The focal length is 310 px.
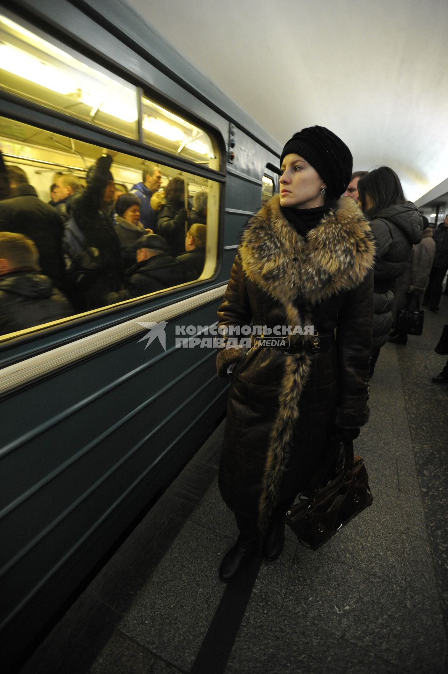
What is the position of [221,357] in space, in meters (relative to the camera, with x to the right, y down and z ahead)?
(-0.01, 0.09, 1.38)

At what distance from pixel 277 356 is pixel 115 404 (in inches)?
33.4

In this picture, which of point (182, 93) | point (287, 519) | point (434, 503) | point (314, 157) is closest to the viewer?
point (314, 157)

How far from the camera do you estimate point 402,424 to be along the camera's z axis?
9.37ft

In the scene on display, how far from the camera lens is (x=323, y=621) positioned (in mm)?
1416

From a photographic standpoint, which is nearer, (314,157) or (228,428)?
(314,157)

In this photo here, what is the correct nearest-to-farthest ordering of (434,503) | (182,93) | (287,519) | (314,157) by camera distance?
(314,157) → (287,519) → (182,93) → (434,503)

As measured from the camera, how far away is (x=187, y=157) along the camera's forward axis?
1799 mm

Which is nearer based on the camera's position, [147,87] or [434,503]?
[147,87]

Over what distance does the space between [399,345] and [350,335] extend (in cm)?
416

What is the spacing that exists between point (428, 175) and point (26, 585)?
13.5m

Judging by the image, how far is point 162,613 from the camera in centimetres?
143

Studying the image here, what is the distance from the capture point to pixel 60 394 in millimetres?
1224

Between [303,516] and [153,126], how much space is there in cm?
193

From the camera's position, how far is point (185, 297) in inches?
80.4

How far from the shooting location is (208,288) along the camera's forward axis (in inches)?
91.5

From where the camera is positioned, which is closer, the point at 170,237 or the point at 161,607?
the point at 161,607

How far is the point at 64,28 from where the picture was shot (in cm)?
100

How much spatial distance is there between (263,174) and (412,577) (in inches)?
124

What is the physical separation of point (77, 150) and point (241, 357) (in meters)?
1.03

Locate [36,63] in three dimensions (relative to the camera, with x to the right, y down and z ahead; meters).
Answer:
(-0.59, -0.86, 0.98)

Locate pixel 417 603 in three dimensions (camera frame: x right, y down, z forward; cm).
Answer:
(92, 127, 148)

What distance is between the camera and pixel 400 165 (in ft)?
32.3
